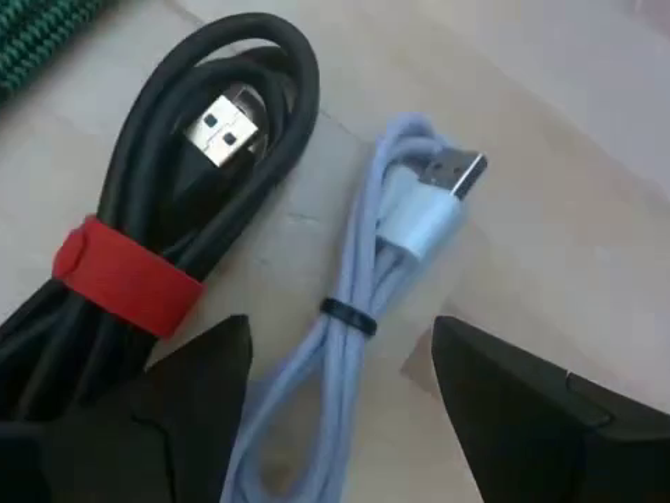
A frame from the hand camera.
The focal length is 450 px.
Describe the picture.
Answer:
Two bundled USB cables, one black and one pale blue, lie on a light surface in front of a black gripper, with a bit of green woven material in the top left corner.
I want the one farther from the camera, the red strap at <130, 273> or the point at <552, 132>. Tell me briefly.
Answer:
Farther: the point at <552, 132>
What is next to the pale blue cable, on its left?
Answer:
A bundled black cable
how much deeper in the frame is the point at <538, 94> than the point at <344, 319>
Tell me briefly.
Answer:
The gap is 3.8 centimeters.
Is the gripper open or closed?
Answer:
Open
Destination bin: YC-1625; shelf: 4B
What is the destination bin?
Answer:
YC-1625
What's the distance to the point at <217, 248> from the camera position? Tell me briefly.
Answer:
Approximately 9.6 centimeters.
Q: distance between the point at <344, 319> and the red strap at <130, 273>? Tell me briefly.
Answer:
I get 4.5 centimeters.
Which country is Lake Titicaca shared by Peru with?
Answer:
Peru shares Lake Titicaca with Bolivia.
